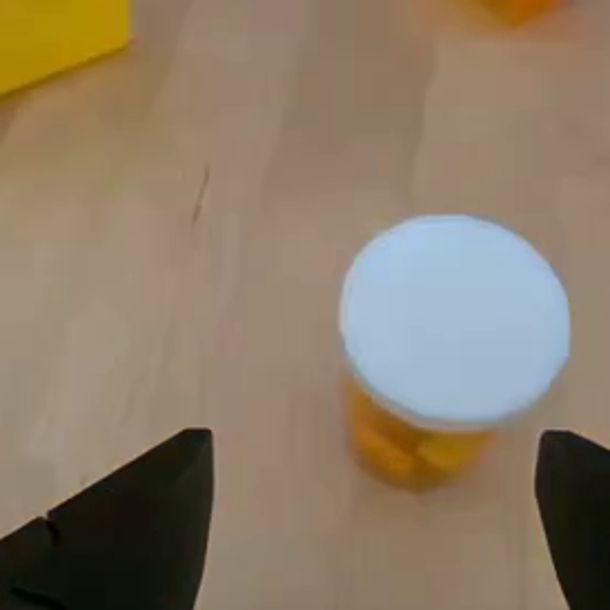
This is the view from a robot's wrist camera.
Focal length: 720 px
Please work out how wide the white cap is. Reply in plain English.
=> The real-world width of the white cap is close to 4.5 centimetres.
